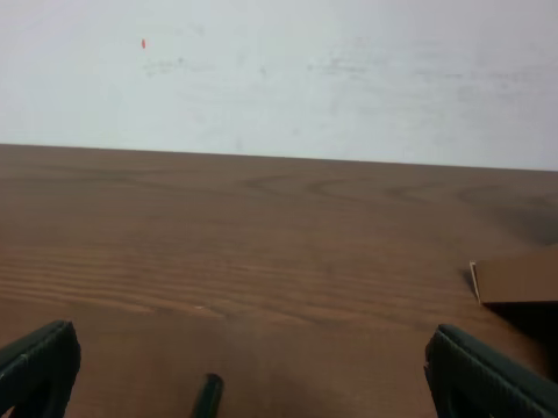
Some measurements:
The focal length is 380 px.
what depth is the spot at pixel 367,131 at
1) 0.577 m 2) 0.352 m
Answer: 1
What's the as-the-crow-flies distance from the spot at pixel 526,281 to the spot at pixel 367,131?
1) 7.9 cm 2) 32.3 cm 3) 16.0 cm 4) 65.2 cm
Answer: 2
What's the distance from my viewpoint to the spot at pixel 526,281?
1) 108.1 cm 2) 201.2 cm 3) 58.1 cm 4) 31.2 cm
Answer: 4
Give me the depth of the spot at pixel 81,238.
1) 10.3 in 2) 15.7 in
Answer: 2
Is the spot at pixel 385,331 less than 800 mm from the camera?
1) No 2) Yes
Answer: 2
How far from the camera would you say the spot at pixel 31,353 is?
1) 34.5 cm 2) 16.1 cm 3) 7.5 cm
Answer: 3
